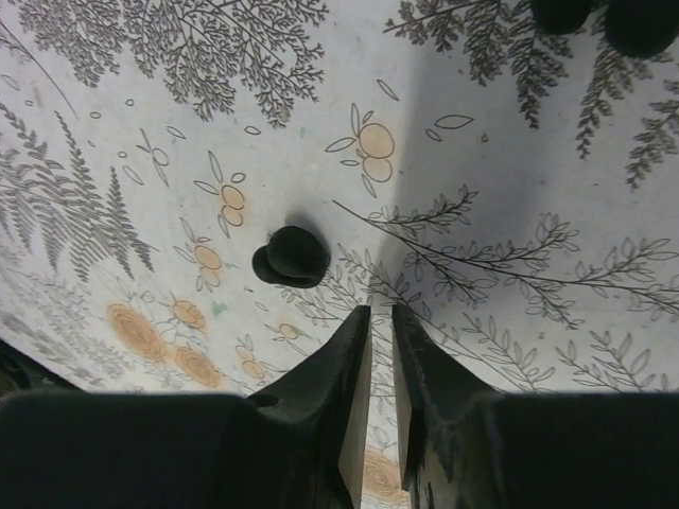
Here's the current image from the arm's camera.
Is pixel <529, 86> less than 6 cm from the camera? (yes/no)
No.
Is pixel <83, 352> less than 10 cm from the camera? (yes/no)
No.
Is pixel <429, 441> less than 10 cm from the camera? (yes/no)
Yes.
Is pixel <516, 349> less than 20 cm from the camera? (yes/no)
Yes.
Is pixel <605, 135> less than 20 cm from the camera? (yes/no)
Yes.
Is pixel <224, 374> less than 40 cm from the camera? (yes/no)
Yes.
